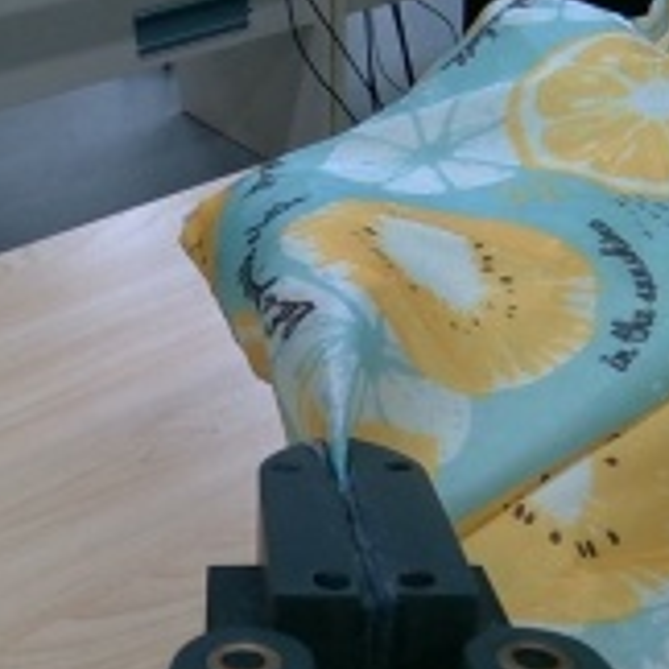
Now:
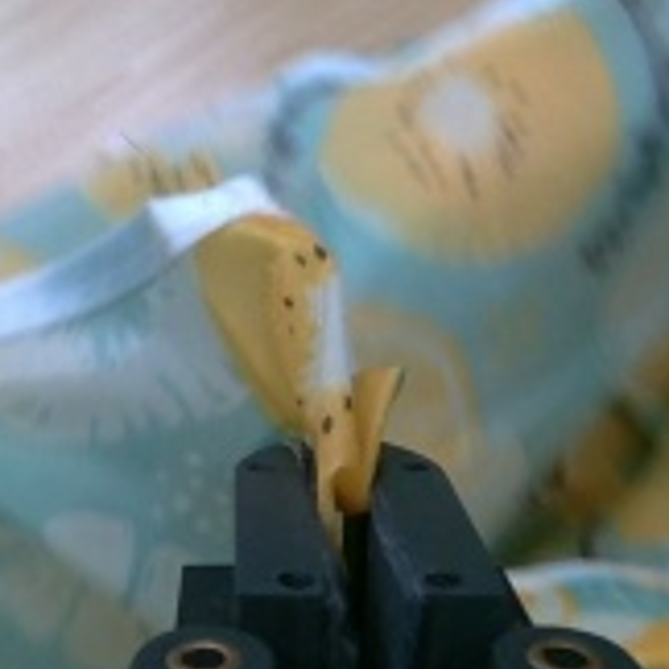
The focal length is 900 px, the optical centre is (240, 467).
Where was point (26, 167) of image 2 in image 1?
hidden
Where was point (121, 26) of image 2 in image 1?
hidden
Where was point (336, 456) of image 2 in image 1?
moved
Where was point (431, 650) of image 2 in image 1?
on the gripper
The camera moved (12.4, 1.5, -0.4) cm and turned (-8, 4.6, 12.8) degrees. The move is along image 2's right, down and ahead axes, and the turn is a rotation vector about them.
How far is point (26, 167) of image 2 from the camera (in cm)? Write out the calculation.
Same point in image 1: hidden, so can't triangulate
Estimated depth ≈ 36.7 cm
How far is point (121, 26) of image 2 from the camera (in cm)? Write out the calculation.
Same point in image 1: hidden, so can't triangulate
Estimated depth ≈ 43.1 cm
